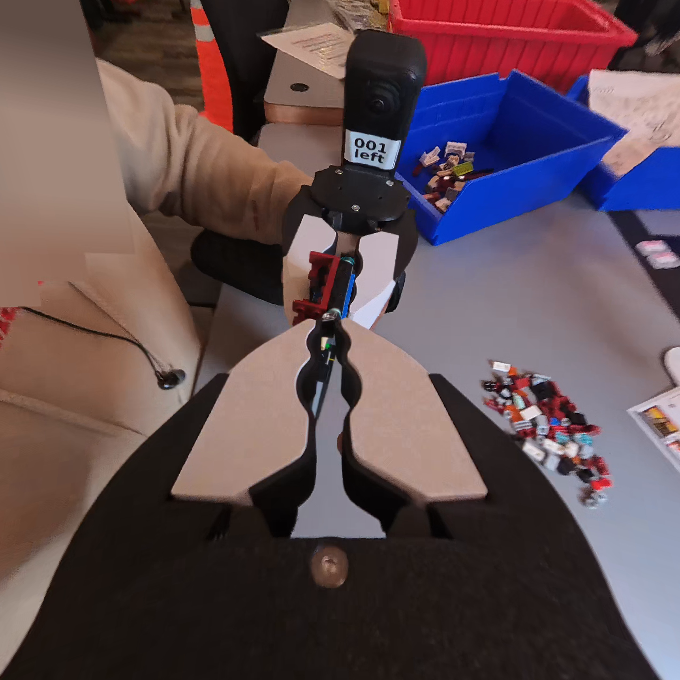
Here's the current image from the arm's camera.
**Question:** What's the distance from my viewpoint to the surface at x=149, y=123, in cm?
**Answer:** 30.8 centimetres

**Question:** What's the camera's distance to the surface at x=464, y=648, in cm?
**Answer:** 4.2 centimetres

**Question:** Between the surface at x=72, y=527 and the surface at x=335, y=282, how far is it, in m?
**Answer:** 0.204 metres

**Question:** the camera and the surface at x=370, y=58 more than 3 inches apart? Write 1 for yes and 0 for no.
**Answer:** 1

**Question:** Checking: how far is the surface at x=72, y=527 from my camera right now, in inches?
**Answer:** 6.9 inches

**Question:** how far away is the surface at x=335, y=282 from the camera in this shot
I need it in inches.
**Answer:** 6.3 inches

